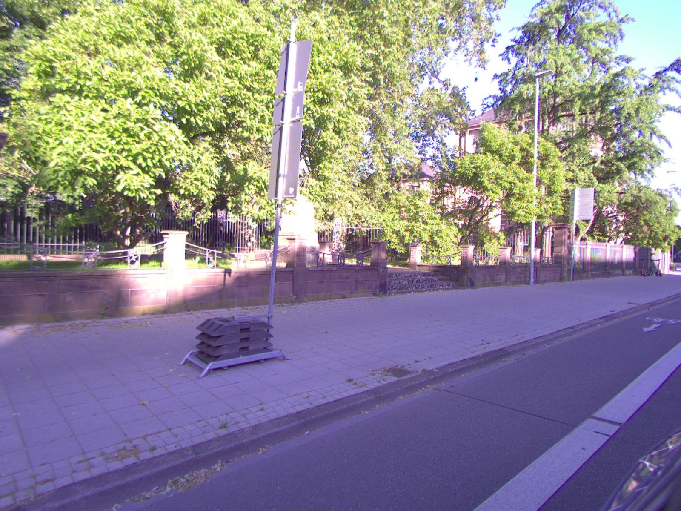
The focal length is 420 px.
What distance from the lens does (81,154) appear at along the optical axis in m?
5.30

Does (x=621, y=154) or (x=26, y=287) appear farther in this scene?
(x=621, y=154)

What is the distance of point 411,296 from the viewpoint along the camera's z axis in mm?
11642

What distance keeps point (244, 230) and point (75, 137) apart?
24.0m

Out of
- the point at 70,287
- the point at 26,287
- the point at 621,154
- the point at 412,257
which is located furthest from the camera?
the point at 621,154

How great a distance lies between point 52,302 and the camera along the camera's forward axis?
635 cm

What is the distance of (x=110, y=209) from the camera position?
409 inches

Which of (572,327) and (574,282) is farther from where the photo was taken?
(574,282)

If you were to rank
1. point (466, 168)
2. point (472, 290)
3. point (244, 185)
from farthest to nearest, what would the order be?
point (466, 168), point (472, 290), point (244, 185)

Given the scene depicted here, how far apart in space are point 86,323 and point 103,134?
9.16 feet

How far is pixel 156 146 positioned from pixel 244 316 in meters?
3.21

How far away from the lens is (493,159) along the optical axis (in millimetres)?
18389

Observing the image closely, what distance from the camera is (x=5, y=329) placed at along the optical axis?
5688 millimetres

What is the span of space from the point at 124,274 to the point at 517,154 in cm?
1660

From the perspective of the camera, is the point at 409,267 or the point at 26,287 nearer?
the point at 26,287

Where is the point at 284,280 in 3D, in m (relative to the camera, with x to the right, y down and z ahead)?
(-1.29, 0.55, 9.57)

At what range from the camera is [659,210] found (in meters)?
33.4

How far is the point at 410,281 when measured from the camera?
14.0 meters

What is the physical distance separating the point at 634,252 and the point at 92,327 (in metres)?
34.8

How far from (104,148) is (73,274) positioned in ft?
7.31

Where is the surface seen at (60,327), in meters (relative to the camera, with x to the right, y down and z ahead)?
(-4.14, 1.02, 5.99)

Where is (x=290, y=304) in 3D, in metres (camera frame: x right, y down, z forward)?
(-1.10, 1.03, 9.19)

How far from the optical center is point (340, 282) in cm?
1080
